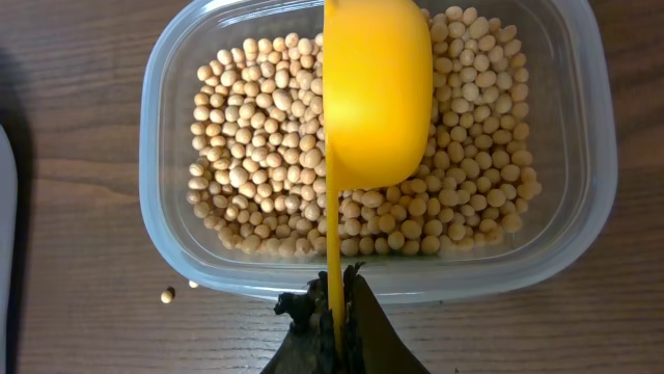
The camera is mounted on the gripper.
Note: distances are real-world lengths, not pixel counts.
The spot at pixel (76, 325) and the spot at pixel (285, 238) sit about 17.3 cm from each other.
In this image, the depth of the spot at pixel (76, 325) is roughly 20.9 cm.
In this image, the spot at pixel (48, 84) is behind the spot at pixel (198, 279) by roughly 11.3 cm.
